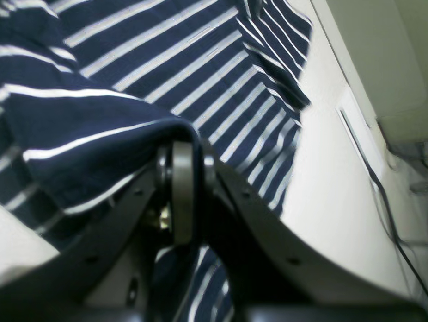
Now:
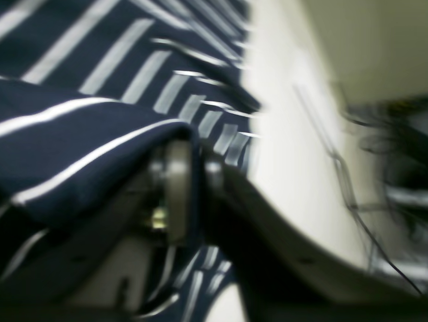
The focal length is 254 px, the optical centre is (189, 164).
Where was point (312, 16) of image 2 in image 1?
[353, 61]
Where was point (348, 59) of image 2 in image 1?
[386, 98]
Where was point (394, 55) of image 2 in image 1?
[426, 95]
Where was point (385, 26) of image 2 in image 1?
[416, 70]
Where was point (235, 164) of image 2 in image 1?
[284, 137]
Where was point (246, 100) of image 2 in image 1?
[298, 95]
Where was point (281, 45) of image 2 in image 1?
[326, 73]
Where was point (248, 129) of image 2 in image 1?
[297, 118]
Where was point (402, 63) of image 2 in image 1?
out of view
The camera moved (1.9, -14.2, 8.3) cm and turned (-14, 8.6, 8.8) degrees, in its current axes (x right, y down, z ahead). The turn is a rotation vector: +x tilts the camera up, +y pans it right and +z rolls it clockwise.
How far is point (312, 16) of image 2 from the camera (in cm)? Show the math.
Same point in image 1: (353, 61)
Lens distortion: small
Without the rotation = (353, 61) rotated by (14, -8.6, -8.8) degrees = (300, -32)
Parallax in y = -32 - 16 = -48 px
Pixels from centre = -32 - 164 = -196 px
Depth = (focal length * move down - pixels from centre * move ahead) / parallax = (254 * (-14.2) - (-196) * 8.3) / (-48) = (-3606.8 - (-1626.8)) / (-48) = -1980 / (-48) = 41.2 cm
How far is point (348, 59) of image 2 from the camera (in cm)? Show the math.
Same point in image 1: (386, 98)
Lens distortion: small
Without the rotation = (386, 98) rotated by (14, -8.6, -8.8) degrees = (331, 8)
Parallax in y = 8 - 59 = -51 px
Pixels from centre = 8 - 164 = -156 px
Depth = (focal length * move down - pixels from centre * move ahead) / parallax = (254 * (-14.2) - (-156) * 8.3) / (-51) = (-3606.8 - (-1294.8)) / (-51) = -2312 / (-51) = 45.3 cm
